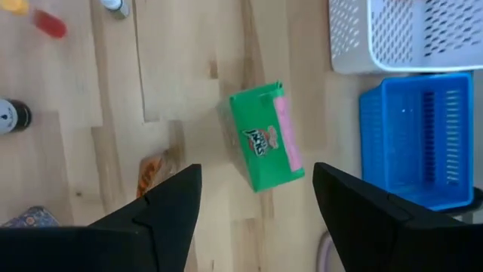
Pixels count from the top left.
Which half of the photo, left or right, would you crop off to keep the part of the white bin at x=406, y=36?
Left.
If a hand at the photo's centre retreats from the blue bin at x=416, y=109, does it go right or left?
Left.
